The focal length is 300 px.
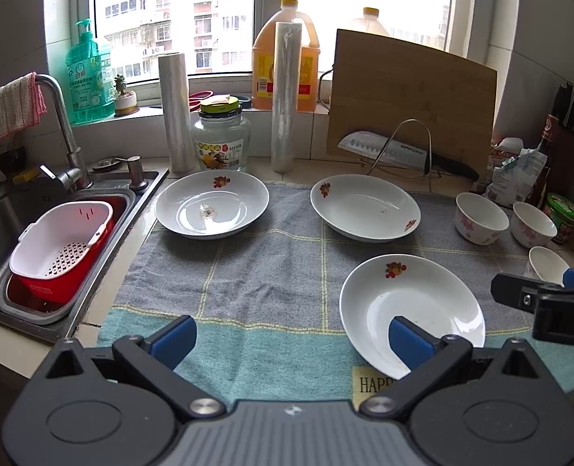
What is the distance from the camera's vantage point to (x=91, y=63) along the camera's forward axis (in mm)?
521

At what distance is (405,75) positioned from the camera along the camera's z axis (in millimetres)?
478

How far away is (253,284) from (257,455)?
326mm

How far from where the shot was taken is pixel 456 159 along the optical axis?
1.730ft

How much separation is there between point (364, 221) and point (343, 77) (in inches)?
10.59

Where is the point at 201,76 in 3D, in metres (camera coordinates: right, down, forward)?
(-0.211, -0.388, 0.643)

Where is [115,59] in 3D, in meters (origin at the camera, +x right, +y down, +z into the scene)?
(-0.470, -0.484, 0.620)

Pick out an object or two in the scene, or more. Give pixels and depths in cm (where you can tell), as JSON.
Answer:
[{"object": "wire rack", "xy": [426, 151]}, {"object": "grey-and-teal towel", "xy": [255, 283], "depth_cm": 36.4}, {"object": "red-and-white colander", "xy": [62, 251], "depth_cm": 48.2}, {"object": "jar", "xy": [220, 137], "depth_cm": 51.1}, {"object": "back-middle plate", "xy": [365, 207], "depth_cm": 49.8}, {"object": "cutting board", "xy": [412, 103], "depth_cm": 49.6}]

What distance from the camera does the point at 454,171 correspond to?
0.518 m

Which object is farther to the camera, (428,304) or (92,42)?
(92,42)

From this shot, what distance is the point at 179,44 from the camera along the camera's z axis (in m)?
0.618

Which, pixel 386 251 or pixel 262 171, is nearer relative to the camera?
pixel 386 251

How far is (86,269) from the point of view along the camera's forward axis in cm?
37.1

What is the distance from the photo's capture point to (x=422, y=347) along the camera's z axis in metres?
0.101

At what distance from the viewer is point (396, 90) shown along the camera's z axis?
490mm

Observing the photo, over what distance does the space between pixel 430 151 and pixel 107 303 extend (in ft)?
1.917

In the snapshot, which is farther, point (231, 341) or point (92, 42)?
point (92, 42)

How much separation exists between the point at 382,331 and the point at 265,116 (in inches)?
18.73
